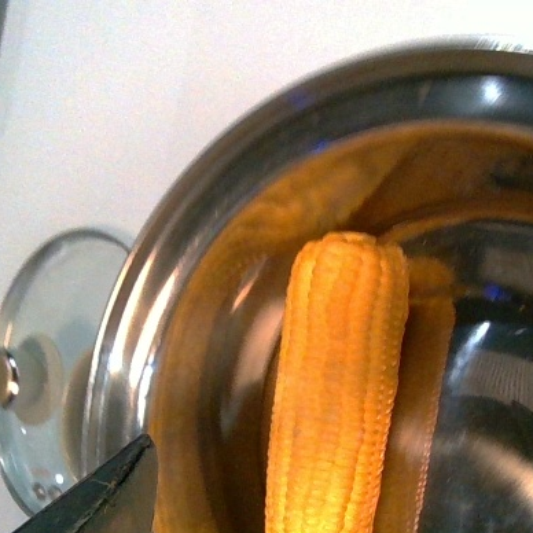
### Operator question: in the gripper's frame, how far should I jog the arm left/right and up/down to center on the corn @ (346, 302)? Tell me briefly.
Move 0.5 cm to the left and 2.2 cm down.

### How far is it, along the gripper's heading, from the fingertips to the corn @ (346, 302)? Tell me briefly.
Approx. 10.8 cm.

